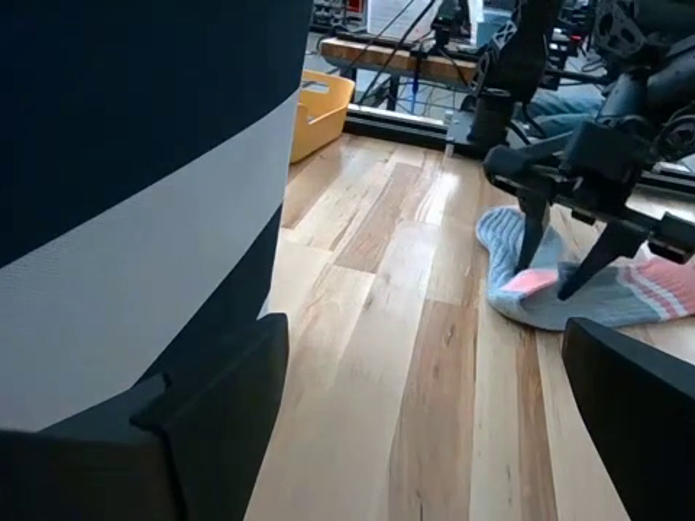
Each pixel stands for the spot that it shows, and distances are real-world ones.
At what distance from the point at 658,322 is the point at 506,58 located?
40.4 centimetres

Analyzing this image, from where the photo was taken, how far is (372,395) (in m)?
0.287

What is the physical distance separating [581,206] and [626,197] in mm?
35

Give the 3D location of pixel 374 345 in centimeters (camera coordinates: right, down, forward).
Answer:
(1.9, 5.9, 32.9)

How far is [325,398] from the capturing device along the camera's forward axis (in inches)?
11.12

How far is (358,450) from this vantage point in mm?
252

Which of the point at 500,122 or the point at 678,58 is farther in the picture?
the point at 500,122

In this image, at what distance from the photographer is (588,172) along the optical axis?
35.8 centimetres

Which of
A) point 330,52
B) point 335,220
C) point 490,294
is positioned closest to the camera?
point 490,294

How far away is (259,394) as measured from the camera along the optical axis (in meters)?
0.088

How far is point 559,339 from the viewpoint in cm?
35.2

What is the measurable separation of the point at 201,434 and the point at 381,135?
2.516 feet

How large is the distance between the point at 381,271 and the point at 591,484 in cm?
22.9

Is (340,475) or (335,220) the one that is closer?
(340,475)

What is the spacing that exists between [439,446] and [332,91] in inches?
24.94

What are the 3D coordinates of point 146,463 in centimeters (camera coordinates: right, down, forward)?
(-2.3, 2.3, 5.5)

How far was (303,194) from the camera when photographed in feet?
1.790

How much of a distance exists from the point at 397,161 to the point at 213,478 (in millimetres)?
657

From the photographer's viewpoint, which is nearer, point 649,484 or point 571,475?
point 649,484

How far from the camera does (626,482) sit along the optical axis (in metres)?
0.080

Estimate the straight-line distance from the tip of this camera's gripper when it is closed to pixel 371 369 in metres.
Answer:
0.205

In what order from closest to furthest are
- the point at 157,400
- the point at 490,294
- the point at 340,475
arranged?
the point at 157,400
the point at 340,475
the point at 490,294

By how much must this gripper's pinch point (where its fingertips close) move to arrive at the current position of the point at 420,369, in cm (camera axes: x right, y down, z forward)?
(3.0, 5.3, 20.3)

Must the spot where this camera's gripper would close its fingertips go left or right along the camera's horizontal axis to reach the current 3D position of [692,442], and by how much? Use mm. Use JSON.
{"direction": "right", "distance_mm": 31}

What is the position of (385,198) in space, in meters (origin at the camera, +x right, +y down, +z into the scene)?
(0.047, -0.074, 0.561)

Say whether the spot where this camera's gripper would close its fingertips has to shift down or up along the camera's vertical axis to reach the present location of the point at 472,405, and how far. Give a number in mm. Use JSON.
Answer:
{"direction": "down", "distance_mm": 71}

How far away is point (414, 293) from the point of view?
391 millimetres
